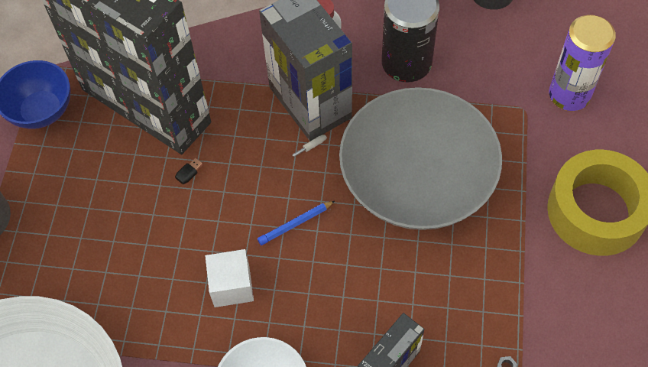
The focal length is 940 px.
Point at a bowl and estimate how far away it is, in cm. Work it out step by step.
Location: (420, 158)
Edges: (366, 104), (474, 211)
Size in the image = sqrt((474 - 366)^2 + (211 - 104)^2) = 152 px
True size ≈ 18.4 cm
Distance = focal length * true size / size in the image = 940 * 18.4 / 152 = 113.8 cm
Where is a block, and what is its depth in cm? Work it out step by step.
Location: (229, 278)
Edges: (225, 252), (233, 303)
Size in the image = sqrt((233 - 225)^2 + (303 - 252)^2) = 52 px
True size ≈ 6.0 cm
Distance = focal length * true size / size in the image = 940 * 6.0 / 52 = 108.5 cm
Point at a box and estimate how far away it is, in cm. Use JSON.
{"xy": [308, 64], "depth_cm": 103.5}
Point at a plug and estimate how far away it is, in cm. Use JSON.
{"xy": [311, 144], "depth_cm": 116.1}
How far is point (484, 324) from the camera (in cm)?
105.4
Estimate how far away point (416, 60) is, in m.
1.169
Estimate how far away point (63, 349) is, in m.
1.049
